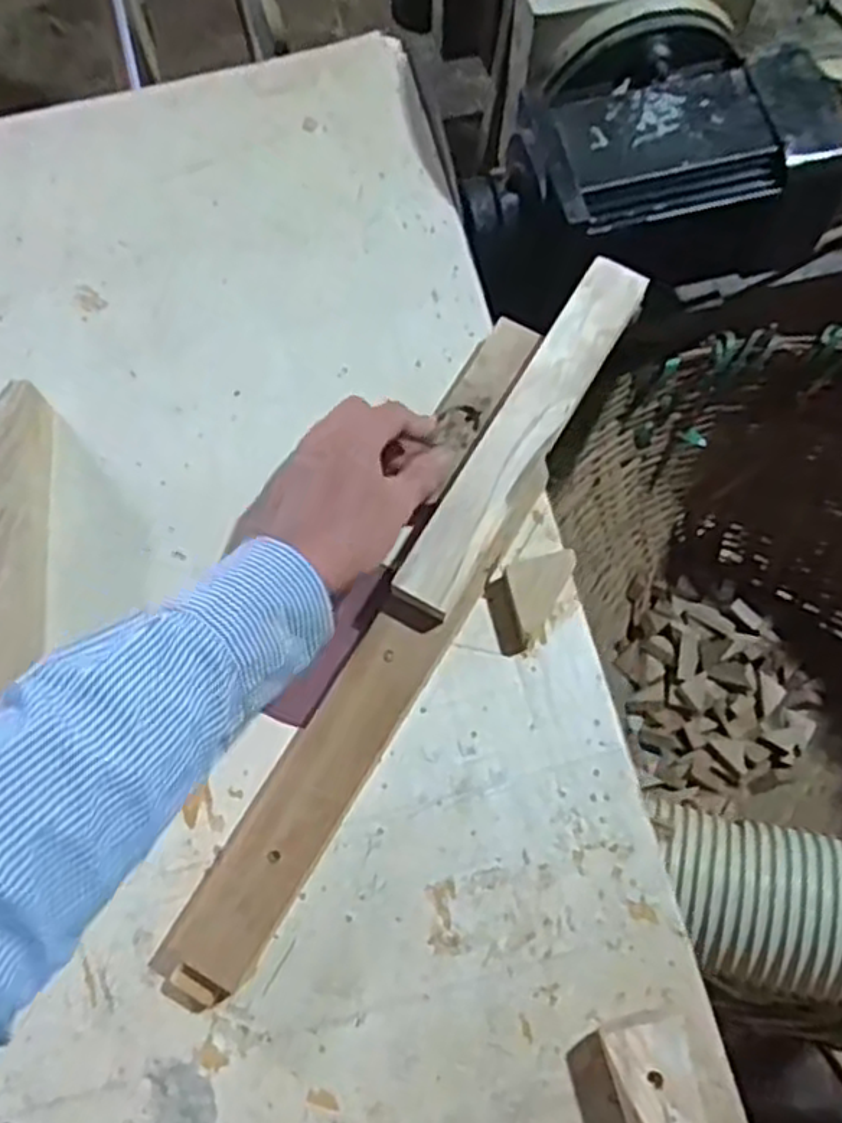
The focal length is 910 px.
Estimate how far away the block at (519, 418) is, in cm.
59.3
